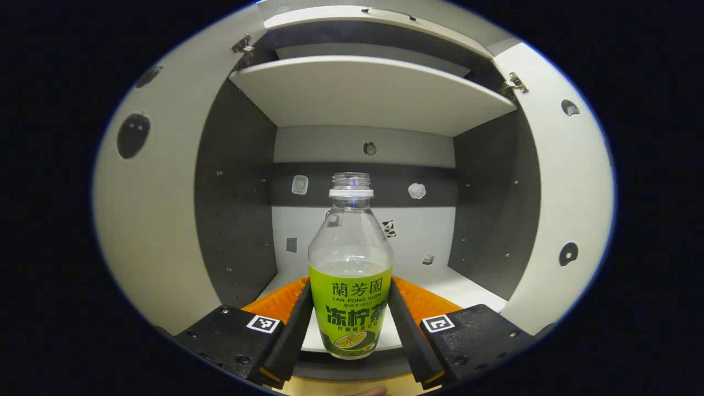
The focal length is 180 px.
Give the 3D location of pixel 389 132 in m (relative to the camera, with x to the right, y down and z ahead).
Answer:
(0.092, -0.190, 0.397)

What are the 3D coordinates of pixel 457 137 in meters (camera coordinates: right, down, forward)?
(0.288, -0.195, 0.388)

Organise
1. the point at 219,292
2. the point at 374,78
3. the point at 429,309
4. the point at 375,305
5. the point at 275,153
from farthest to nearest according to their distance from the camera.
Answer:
the point at 275,153 → the point at 374,78 → the point at 219,292 → the point at 375,305 → the point at 429,309

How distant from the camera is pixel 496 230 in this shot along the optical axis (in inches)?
10.29

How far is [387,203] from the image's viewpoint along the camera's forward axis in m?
0.398

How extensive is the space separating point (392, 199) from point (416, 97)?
0.256 m

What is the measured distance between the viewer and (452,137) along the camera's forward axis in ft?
1.334

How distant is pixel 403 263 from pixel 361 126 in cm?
40.3

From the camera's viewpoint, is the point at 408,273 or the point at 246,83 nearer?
the point at 246,83

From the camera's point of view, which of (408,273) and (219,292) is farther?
(408,273)

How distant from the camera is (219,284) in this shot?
0.164 metres

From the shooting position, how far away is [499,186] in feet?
0.840

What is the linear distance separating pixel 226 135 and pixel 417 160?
0.401 meters

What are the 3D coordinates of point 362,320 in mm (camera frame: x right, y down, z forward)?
(8, 99, 101)

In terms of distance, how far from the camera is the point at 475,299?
0.237 m

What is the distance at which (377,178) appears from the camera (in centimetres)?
39.5

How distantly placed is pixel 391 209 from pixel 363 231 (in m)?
0.298

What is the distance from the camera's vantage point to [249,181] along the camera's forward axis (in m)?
0.273

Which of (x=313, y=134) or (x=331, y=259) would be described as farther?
(x=313, y=134)

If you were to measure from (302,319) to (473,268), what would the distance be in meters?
0.405

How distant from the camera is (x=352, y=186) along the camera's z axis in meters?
0.117

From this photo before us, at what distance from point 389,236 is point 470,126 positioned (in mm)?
367

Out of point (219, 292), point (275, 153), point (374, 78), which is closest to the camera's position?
point (219, 292)
